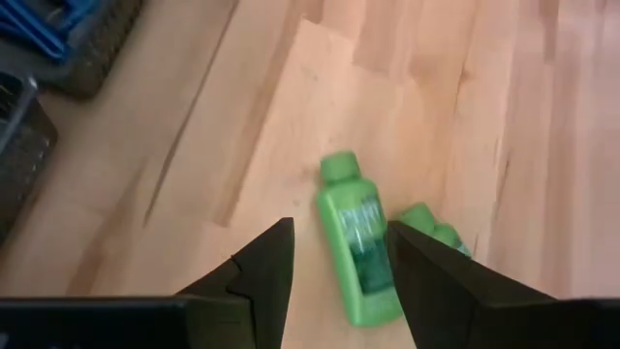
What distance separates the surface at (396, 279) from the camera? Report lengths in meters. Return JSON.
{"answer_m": 0.097}
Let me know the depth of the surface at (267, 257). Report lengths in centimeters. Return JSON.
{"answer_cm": 7.5}
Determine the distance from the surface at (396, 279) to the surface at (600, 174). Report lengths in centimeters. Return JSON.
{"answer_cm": 29.8}
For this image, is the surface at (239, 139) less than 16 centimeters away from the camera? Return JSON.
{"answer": false}
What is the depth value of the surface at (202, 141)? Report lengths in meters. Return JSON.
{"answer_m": 0.197}
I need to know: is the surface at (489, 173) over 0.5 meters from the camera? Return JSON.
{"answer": false}
